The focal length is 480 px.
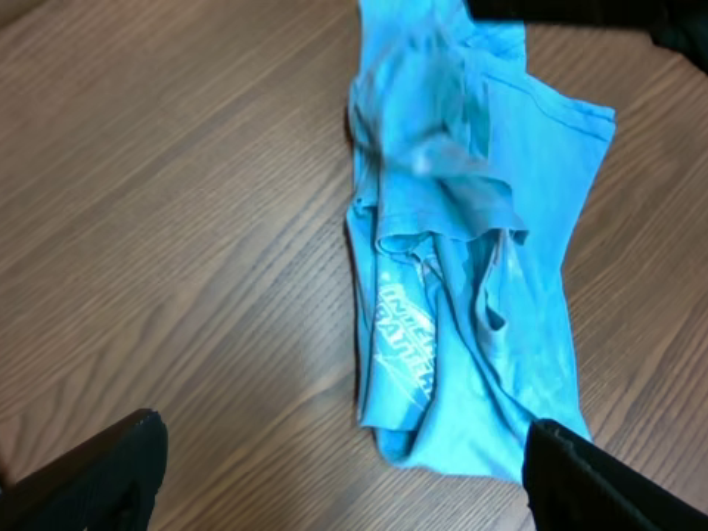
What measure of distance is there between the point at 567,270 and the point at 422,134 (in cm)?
16.3

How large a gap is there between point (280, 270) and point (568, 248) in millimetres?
236

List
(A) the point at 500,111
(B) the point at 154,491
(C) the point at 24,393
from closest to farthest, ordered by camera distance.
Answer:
(B) the point at 154,491 → (C) the point at 24,393 → (A) the point at 500,111

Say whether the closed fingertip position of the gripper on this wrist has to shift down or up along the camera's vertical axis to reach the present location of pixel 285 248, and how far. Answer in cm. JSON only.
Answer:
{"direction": "up", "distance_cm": 4.7}

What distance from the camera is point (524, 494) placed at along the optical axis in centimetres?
35.6

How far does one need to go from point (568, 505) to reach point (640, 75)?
473mm

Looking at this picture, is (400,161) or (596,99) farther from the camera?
(596,99)

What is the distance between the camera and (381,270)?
1.113 feet

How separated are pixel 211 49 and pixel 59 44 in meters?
0.120

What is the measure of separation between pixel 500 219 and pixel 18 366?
0.350 meters

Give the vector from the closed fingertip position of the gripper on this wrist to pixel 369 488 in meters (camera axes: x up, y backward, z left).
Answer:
(-0.127, -0.249, -0.013)

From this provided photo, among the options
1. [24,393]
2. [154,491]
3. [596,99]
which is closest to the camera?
[154,491]

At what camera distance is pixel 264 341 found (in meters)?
0.355

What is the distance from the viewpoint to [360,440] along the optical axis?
35.0cm

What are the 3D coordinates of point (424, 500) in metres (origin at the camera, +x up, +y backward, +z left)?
(-0.171, -0.347, -0.051)

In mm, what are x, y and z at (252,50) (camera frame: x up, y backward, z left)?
(179, -397, 84)

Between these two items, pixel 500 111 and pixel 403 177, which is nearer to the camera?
pixel 403 177

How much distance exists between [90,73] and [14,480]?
0.306 metres

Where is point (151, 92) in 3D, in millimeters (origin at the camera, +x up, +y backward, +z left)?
(139, -381, 163)

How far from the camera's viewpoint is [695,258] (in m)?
0.408

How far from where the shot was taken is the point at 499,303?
332mm

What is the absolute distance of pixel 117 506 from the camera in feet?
0.256

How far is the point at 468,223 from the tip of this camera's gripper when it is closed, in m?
0.258

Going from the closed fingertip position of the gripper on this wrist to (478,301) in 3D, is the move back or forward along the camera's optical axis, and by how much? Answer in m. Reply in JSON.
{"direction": "forward", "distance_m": 0.231}

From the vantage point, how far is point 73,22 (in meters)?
0.384

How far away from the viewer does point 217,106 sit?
38.5 centimetres

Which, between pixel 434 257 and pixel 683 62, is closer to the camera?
pixel 434 257
